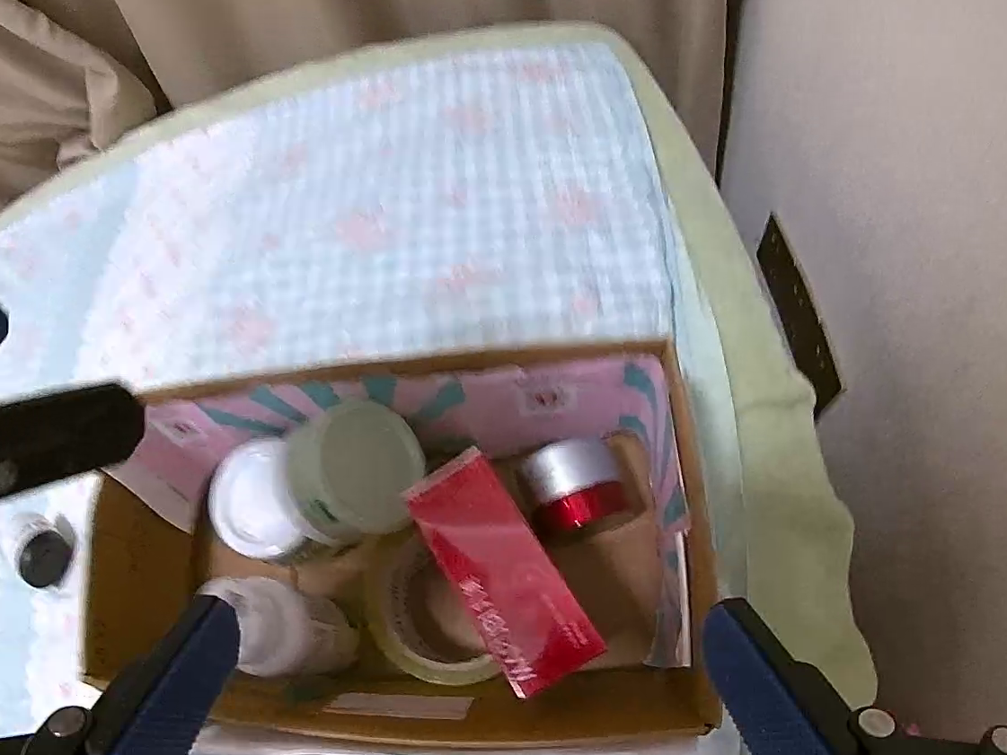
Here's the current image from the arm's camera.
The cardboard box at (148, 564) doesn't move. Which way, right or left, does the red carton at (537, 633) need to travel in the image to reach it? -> left
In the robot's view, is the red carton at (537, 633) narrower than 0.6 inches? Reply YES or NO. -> NO
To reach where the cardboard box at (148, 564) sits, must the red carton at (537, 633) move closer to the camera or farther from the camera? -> farther
